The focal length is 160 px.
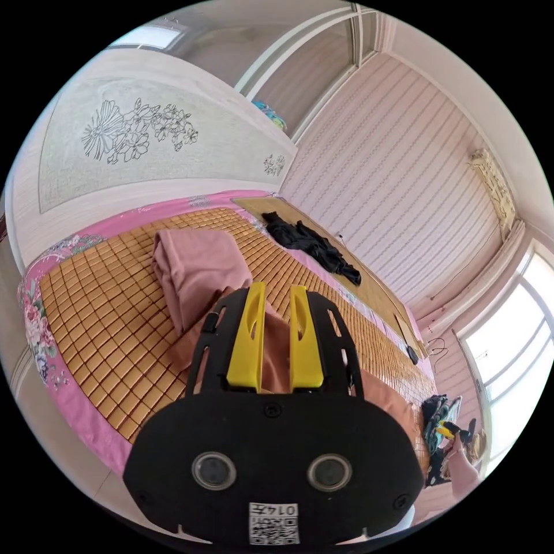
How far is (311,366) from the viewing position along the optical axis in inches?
2.63

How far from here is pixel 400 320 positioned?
1.282 metres

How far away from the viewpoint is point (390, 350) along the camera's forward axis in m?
0.798

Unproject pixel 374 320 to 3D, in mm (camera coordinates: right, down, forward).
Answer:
(618, 242, 920)

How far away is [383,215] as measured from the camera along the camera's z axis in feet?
4.904

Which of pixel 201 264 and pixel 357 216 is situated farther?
pixel 357 216

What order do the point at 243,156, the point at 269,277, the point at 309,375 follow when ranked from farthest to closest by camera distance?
1. the point at 243,156
2. the point at 269,277
3. the point at 309,375

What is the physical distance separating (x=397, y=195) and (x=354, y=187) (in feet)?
1.636

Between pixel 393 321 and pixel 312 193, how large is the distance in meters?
1.539

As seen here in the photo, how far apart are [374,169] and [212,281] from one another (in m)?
1.899

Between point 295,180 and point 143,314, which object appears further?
point 295,180

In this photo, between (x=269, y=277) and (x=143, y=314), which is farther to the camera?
(x=269, y=277)

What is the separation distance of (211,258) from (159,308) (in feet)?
0.582

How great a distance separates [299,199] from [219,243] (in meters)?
1.610

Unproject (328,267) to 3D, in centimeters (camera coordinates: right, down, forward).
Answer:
(30.9, -9.6, 98.3)

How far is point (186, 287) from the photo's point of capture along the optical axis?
31.6 centimetres

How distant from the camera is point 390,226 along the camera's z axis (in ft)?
4.985

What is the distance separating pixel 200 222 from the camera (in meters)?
0.598

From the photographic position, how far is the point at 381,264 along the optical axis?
5.833 ft

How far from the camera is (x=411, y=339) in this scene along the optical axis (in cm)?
114.8

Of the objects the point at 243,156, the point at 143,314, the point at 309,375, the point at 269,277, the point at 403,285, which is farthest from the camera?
the point at 403,285

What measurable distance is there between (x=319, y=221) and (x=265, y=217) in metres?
1.018

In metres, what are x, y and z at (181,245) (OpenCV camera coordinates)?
(-0.234, -0.090, 0.344)
